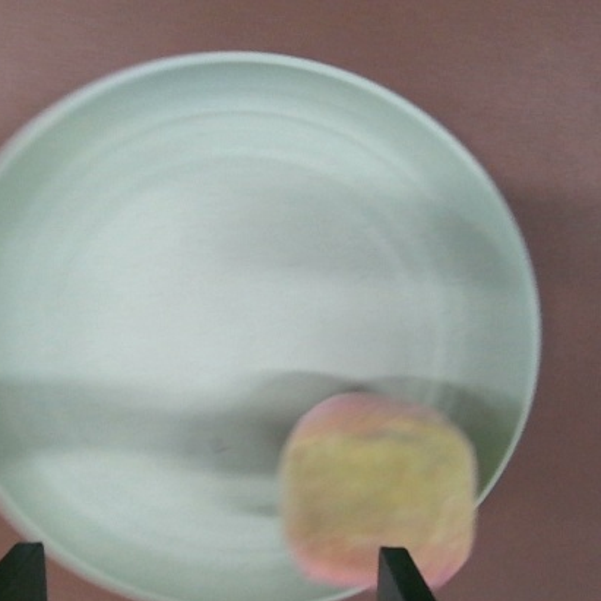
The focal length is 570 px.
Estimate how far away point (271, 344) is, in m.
0.233
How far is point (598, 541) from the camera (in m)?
0.268
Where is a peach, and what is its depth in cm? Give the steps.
Position in the image: (378, 471)
Edge pixels: (281, 488), (474, 491)
Span in pixels = √((474 - 281)² + (491 - 488)²) = 193 px
Real span ≈ 6.8 cm
Depth = focal length × real span / span in pixels = 570 × 6.8 / 193 = 20.1 cm
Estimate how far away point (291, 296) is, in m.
0.226
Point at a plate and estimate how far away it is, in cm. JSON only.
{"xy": [218, 242], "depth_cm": 21.8}
